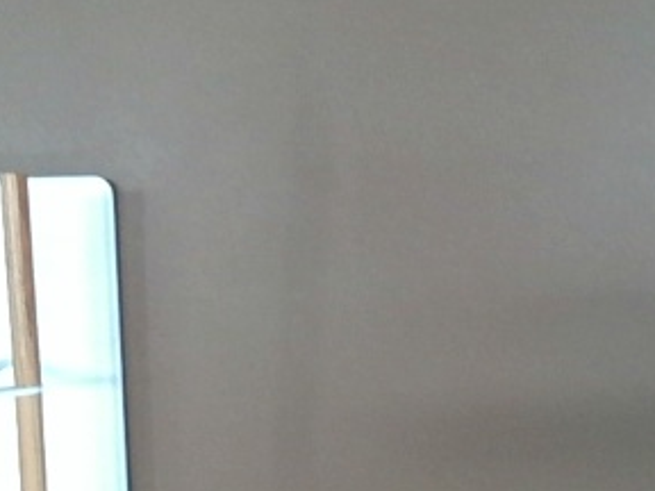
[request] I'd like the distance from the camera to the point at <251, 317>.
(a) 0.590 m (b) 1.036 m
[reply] a
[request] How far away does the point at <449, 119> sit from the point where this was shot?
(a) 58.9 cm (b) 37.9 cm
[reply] a
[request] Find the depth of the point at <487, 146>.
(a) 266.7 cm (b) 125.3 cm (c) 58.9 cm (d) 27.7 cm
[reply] c
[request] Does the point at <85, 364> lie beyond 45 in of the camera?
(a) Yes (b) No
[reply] b
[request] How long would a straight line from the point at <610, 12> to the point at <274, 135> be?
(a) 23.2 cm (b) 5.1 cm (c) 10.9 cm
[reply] a
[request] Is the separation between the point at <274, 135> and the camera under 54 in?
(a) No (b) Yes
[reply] b
